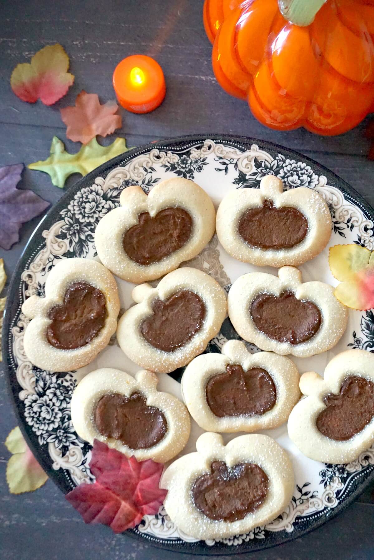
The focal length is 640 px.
Operator: Tell me if the pumpkin shaped cookie seen at column 228, row 486 would slide into a 20 centimeters opening without touching the sides. Answer yes or no.
Robot: Yes
Operator: I'm curious how wide the orange tea light candle seen at column 139, row 83 is. Round it.
Robot: About 4 centimeters.
Operator: the red maple leaf seen at column 119, row 490, width
Round it.
Robot: Best guess: 6 centimeters.
Operator: How far is the chocolate pumpkin filling seen at column 130, row 420 to the red maple leaf seen at column 119, row 490? Round it.
Robot: I get 4 centimeters.
Operator: Report the longest visible dimension of the yellow green oak leaf seen at column 78, row 159. Round it.
Robot: It's about 7 centimeters long.
Operator: Check the length of the chocolate pumpkin filling seen at column 130, row 420. Round it.
Robot: close to 5 centimeters
